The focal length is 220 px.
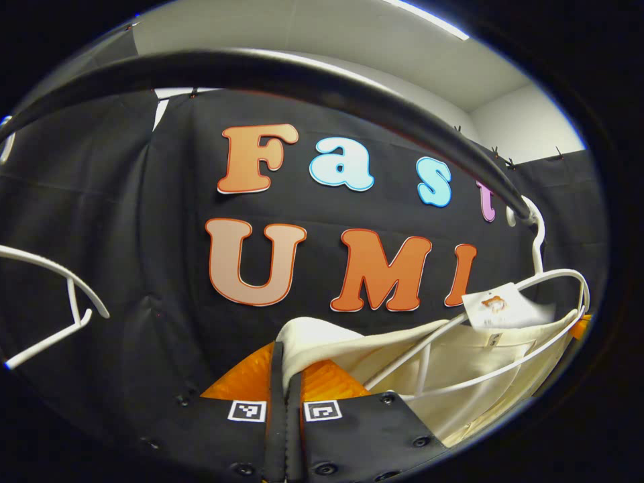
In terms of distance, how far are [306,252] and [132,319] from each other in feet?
2.085

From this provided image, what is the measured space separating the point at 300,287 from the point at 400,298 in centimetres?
35.9

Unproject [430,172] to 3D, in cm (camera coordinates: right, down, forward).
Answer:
(48.7, -33.7, 81.1)

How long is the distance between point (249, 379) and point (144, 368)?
75.2 cm

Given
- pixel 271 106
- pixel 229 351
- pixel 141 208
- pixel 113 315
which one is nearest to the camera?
pixel 113 315

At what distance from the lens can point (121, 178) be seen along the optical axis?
432 millimetres

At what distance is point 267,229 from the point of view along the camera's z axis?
66.2cm

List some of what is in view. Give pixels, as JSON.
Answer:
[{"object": "black rail", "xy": [272, 74]}, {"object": "paper tag", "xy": [500, 309]}, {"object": "cream garment", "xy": [467, 356]}, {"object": "white hanger", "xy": [563, 272]}]

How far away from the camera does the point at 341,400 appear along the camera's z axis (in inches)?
2.65

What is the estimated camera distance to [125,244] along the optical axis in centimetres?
45.9

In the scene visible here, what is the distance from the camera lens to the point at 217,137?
0.680 metres

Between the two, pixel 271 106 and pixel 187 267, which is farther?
pixel 271 106

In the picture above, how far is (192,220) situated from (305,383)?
0.718 m

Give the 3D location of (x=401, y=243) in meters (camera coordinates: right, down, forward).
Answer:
(0.285, 0.008, 0.729)

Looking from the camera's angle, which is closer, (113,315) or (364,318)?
(113,315)

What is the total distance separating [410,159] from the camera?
81.2cm

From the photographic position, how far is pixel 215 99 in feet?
2.332

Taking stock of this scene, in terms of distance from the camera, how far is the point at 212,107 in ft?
2.304
